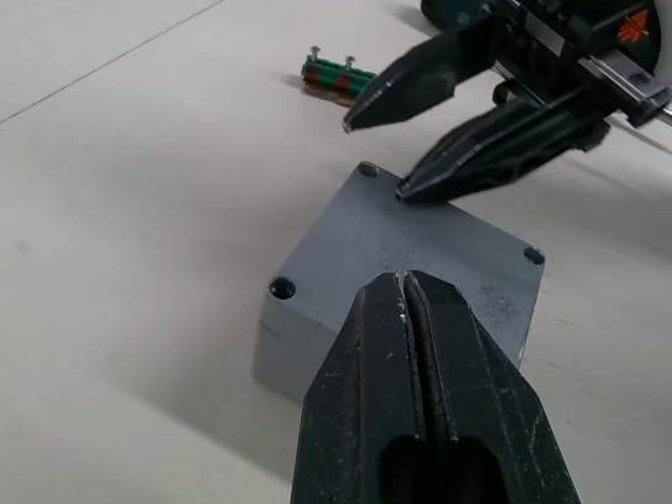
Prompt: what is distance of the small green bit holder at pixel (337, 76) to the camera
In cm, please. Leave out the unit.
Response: 27.0

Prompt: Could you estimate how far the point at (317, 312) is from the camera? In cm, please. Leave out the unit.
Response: 13.6

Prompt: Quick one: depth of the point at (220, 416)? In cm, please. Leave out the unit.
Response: 16.6

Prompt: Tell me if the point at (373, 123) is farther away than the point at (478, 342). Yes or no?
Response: Yes.

